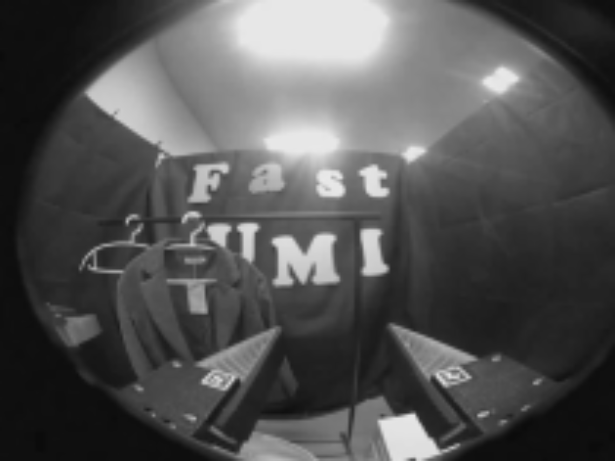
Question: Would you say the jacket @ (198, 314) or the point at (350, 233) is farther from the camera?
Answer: For the jacket @ (198, 314) versus the point at (350, 233), the deeper object is the point at (350, 233).

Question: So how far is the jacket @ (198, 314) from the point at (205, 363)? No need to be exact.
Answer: A straight line from the jacket @ (198, 314) to the point at (205, 363) would be 485 mm long.

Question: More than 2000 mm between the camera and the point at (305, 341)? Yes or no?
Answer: no

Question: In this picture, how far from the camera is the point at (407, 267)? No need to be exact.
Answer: Seen from the camera, the point at (407, 267) lies at a depth of 1181 mm.

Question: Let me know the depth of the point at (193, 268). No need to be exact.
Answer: The distance between the lens and the point at (193, 268) is 488 mm.

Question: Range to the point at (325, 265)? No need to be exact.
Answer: The z-distance from the camera to the point at (325, 265) is 1166 mm.

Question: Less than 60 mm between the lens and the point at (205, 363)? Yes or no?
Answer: no

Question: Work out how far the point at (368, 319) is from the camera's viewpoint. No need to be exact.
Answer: The point at (368, 319) sits 1098 mm from the camera.

